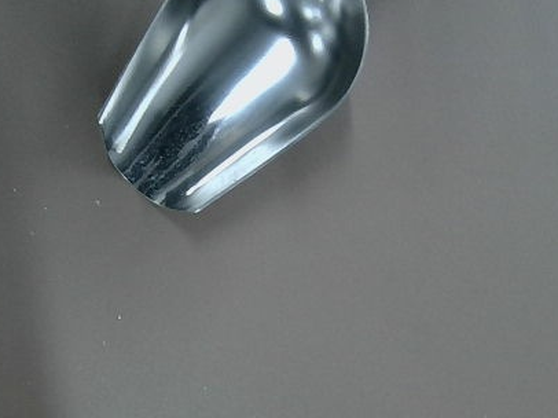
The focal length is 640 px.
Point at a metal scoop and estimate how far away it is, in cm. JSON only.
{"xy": [248, 54], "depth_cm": 31.9}
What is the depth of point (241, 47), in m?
0.318
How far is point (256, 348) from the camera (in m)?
0.353
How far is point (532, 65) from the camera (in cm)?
35.6
